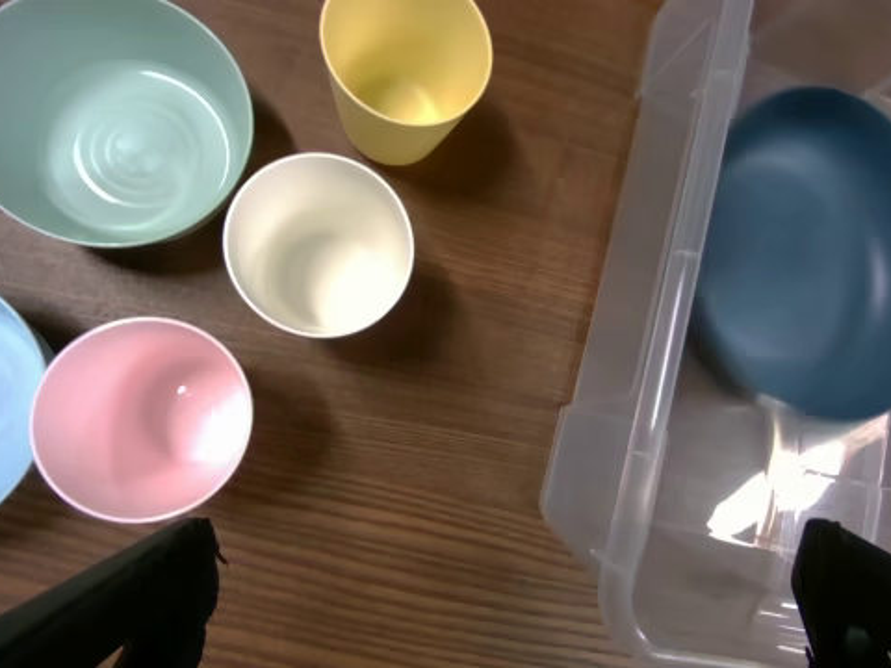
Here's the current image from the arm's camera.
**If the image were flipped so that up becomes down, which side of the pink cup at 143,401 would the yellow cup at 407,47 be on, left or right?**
right

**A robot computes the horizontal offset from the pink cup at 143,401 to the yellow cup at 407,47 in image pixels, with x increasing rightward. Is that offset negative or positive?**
positive

